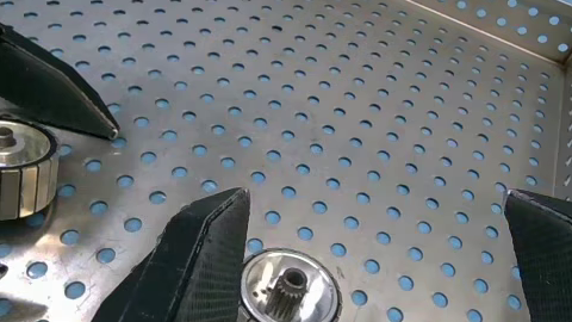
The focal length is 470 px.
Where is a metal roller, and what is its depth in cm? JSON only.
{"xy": [1, 160], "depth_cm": 15.3}
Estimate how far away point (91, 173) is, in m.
0.187
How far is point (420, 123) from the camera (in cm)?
25.1
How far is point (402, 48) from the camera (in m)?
0.295
